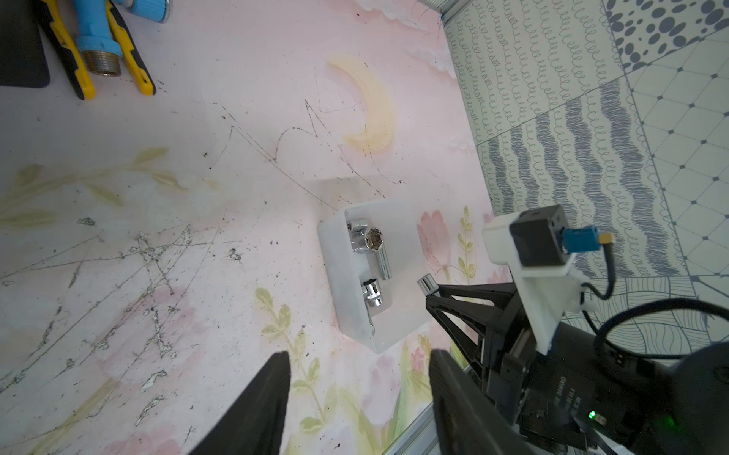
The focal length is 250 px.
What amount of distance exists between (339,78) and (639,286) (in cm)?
67.9

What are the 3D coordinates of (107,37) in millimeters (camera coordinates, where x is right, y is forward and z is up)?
(-209, 211, 143)

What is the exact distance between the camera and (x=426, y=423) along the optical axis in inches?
14.50

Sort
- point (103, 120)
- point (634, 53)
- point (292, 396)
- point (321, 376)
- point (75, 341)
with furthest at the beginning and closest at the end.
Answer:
1. point (634, 53)
2. point (321, 376)
3. point (292, 396)
4. point (103, 120)
5. point (75, 341)

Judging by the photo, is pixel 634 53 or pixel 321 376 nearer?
pixel 321 376

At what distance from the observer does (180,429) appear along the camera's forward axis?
0.211m

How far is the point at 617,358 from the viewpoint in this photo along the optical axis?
6.67 inches

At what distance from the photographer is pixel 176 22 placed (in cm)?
26.7

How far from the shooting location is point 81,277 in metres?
0.193

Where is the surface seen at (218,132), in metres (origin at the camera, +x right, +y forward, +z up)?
(-0.150, 0.272, 0.090)

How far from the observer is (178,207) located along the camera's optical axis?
238 mm

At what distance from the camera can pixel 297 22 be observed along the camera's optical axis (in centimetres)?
36.3

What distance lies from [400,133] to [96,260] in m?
0.419

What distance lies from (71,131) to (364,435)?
406 millimetres

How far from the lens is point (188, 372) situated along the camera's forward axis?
0.221 meters

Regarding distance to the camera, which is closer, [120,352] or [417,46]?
[120,352]

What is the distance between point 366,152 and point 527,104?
45.4 cm

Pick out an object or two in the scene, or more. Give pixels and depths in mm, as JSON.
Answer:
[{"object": "shiny socket", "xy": [426, 284], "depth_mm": 278}, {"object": "storage box", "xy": [335, 252], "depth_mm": 286}]
